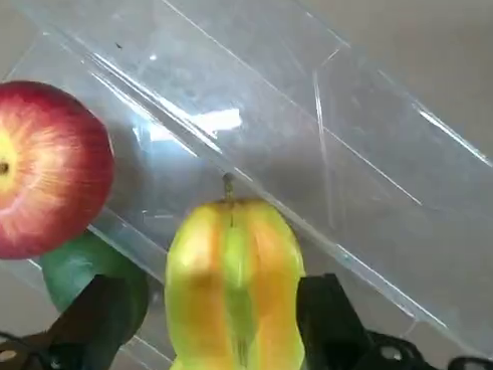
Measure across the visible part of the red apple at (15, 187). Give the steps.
Actual size: about 7.5 cm
Endpoints: (15, 81), (15, 257)
Apparent size = 257 - 81 = 176 px
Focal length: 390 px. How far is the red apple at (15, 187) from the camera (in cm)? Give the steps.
Distance = focal length * actual size / apparent size = 390 * 7.5 / 176 = 16.6 cm
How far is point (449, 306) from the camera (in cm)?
33.6
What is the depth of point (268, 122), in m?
0.320
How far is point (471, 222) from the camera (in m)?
0.333
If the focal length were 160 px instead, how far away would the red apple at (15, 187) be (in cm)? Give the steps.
Distance = focal length * actual size / apparent size = 160 * 7.5 / 176 = 6.8 cm
